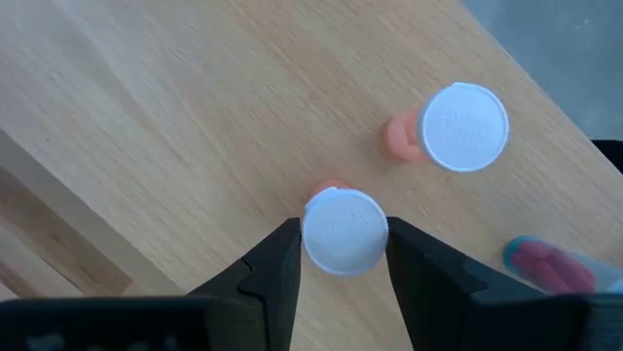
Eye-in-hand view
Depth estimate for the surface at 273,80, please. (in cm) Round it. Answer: 15 centimetres.
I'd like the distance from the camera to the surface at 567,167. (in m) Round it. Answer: 0.16 metres.
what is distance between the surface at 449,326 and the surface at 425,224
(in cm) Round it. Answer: 10 centimetres.
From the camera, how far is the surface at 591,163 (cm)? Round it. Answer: 16 centimetres.
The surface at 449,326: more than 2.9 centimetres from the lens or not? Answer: Yep.
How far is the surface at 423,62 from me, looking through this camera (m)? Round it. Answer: 0.15 metres.
